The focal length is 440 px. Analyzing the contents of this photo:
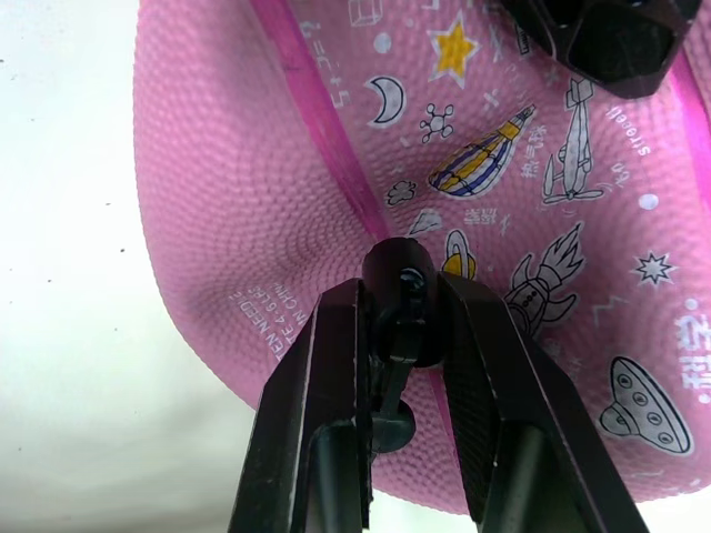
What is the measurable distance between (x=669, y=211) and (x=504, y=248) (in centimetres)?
3.2

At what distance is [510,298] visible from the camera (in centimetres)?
9.4

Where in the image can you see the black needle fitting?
[402,279]

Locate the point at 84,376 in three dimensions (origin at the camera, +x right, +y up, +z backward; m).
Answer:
(-0.086, -0.036, -0.135)

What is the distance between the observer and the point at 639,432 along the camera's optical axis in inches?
2.89

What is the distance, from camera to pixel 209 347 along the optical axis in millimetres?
99

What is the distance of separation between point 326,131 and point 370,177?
1.4 centimetres

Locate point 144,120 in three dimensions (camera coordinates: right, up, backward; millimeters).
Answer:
(-36, 24, -73)

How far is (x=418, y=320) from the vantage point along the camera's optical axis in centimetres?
8.3

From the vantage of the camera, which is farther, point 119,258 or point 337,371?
point 119,258

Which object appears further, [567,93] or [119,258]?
[119,258]

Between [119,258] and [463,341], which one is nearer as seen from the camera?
[463,341]

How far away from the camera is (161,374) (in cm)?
14.5

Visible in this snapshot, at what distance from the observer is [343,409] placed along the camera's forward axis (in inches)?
2.37

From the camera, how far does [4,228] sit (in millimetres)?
127

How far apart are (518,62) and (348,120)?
0.030 m

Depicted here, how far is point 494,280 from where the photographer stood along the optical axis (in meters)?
0.097

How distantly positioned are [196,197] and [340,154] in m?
0.026
